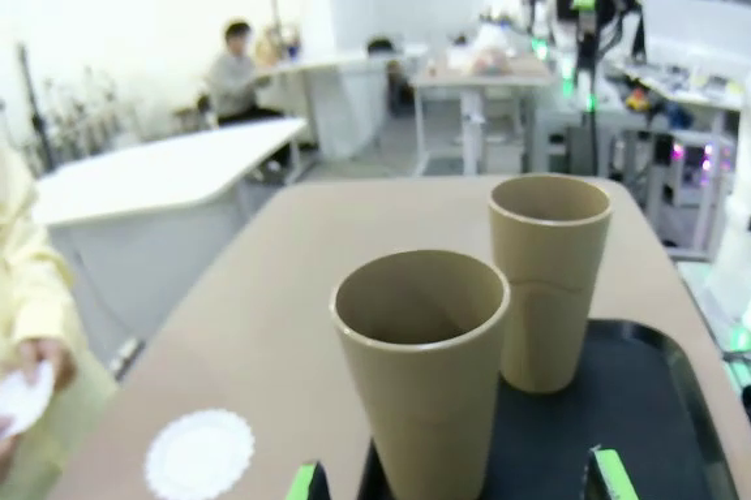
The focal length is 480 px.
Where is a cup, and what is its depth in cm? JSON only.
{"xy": [419, 314], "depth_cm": 28.1}
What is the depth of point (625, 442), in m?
0.330
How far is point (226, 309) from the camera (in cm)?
52.5
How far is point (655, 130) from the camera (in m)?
1.754
